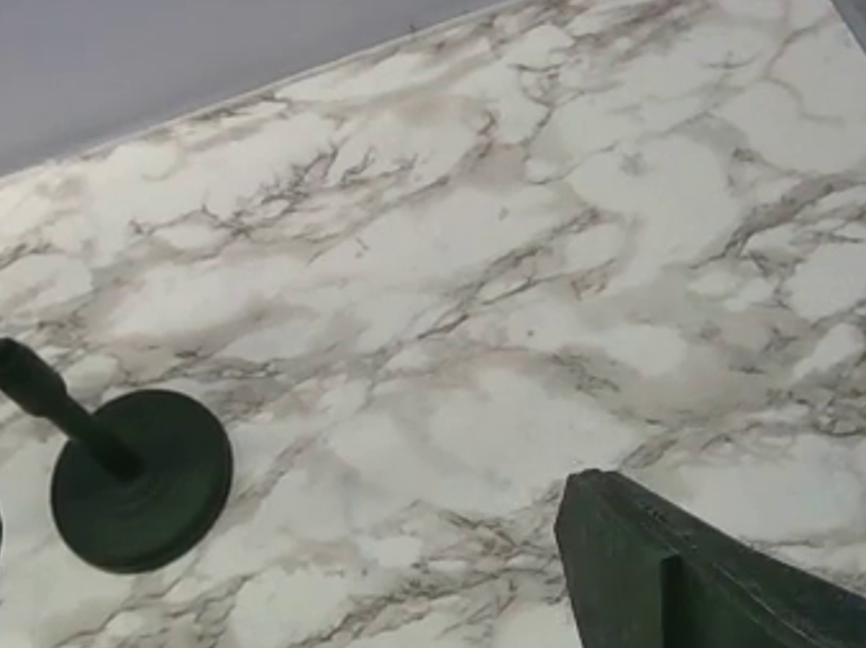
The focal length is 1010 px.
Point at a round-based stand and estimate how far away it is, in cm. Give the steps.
Position in the image: (142, 523)
Opposite edges: (78, 551), (209, 411)
Size in pixels = sqrt((209 - 78)^2 + (551 - 411)^2) = 192 px
True size: about 10.7 cm
Distance = focal length * true size / size in pixels = 1010 * 10.7 / 192 = 56.3 cm
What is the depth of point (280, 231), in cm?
64.3
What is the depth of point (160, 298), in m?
0.645
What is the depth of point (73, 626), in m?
0.550
